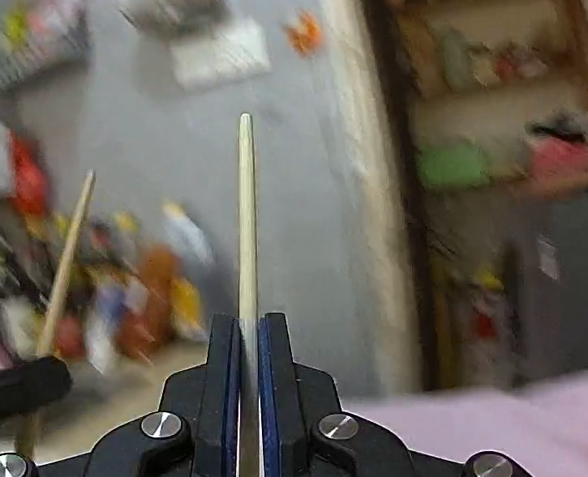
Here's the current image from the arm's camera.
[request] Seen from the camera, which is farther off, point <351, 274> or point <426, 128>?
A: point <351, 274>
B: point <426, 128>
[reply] B
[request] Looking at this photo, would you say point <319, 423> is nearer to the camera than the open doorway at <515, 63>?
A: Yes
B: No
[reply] A
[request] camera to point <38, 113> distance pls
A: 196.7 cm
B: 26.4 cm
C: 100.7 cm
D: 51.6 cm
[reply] C
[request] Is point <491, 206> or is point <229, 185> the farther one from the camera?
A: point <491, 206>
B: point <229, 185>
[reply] A
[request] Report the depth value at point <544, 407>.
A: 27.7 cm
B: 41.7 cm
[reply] B
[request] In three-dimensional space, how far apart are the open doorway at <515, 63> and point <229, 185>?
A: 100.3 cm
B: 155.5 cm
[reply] B
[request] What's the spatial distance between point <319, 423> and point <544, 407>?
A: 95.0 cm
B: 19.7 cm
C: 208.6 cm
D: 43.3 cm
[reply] D
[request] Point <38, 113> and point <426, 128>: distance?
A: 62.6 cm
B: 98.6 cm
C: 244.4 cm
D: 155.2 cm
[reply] D
